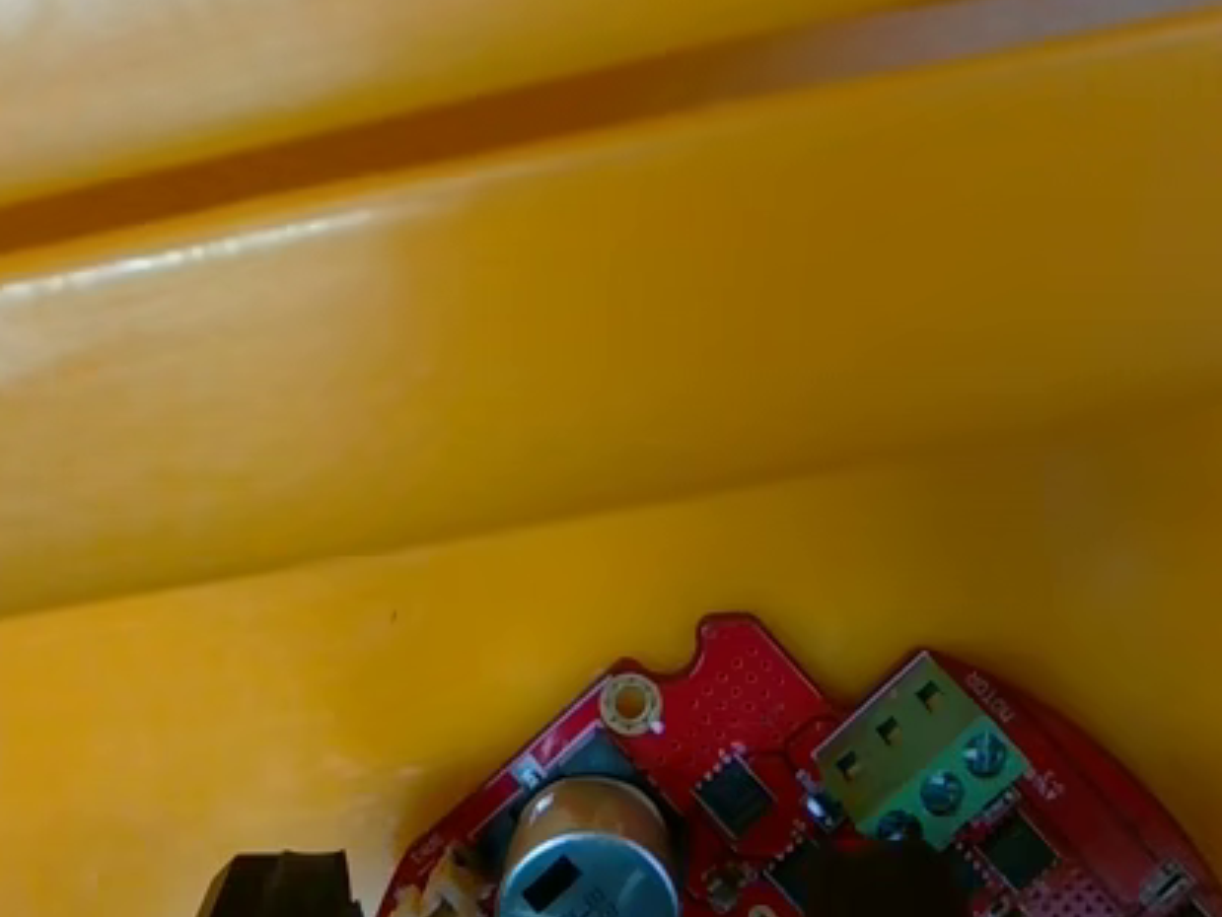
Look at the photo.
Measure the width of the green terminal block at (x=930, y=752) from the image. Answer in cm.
about 1.7 centimetres

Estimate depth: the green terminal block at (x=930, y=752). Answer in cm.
about 11.1 centimetres

